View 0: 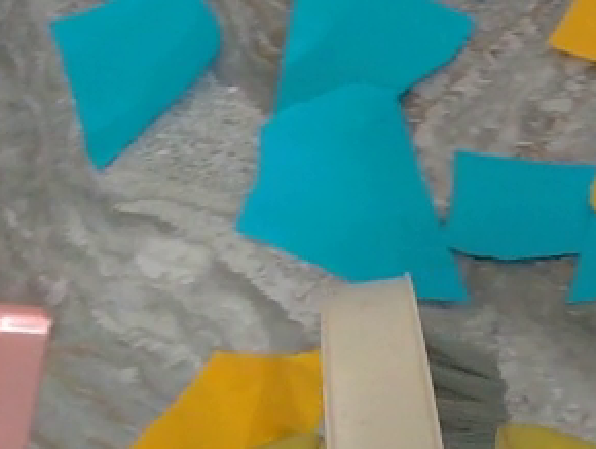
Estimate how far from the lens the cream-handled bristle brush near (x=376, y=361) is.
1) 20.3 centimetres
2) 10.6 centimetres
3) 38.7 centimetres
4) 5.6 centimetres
2)
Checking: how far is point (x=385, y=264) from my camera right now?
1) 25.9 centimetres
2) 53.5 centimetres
1)
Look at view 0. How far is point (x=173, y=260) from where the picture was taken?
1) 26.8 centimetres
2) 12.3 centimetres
1)
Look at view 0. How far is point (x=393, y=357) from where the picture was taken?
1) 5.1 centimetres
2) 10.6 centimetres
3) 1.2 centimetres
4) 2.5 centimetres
2)
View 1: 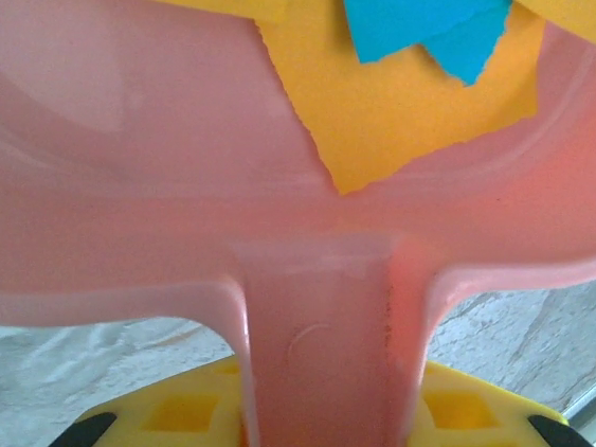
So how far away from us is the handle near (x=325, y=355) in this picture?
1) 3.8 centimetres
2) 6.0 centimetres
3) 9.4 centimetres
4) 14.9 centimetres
2)
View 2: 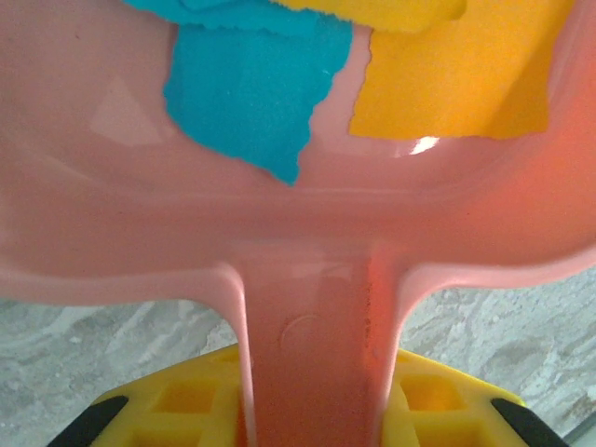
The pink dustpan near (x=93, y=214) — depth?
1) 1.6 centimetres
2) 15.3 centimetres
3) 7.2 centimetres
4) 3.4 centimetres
3)
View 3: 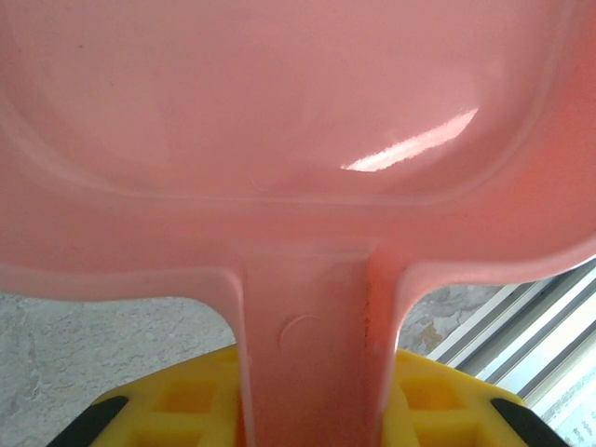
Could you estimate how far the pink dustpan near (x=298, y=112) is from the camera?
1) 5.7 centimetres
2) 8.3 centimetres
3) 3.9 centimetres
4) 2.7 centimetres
2)
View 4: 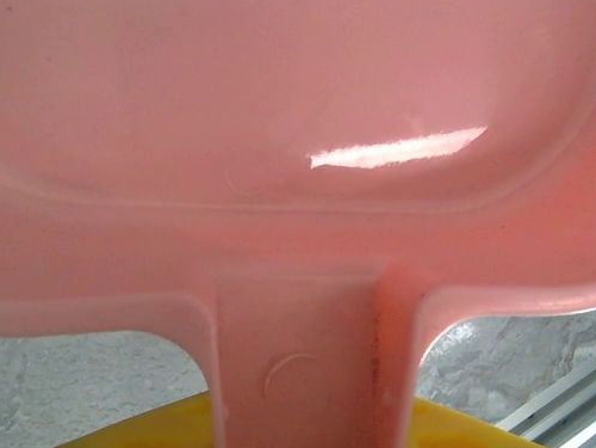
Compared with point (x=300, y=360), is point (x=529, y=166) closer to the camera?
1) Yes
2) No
2)
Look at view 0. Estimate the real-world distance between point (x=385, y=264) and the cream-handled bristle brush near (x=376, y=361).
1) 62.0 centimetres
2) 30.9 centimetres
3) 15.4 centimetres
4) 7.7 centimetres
3)
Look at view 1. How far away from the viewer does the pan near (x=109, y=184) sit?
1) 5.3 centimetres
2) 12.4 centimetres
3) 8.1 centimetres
3)
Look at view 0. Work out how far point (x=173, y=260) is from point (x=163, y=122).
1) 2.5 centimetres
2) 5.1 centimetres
2)
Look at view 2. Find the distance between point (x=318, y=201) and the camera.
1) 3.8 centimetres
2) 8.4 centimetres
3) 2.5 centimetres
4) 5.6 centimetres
2)
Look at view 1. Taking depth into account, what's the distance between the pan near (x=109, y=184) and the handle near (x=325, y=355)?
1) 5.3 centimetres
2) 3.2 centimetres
1)
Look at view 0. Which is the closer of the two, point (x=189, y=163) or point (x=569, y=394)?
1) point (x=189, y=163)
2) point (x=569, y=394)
2)
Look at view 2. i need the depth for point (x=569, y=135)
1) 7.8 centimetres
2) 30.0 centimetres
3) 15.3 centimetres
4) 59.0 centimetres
1)
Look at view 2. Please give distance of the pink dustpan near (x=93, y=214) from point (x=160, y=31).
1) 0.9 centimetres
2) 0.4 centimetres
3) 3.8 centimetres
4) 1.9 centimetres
3)
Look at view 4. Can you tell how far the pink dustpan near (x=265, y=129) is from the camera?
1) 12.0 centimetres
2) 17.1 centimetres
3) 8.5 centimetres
3)
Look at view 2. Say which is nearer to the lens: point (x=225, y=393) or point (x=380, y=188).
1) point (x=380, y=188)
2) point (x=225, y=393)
2)
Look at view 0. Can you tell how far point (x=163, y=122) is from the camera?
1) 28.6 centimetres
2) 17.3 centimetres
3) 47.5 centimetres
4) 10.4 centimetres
1)
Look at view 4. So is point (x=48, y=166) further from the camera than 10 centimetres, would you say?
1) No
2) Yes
1)
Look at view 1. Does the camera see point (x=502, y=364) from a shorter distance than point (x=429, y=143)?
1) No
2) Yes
1)
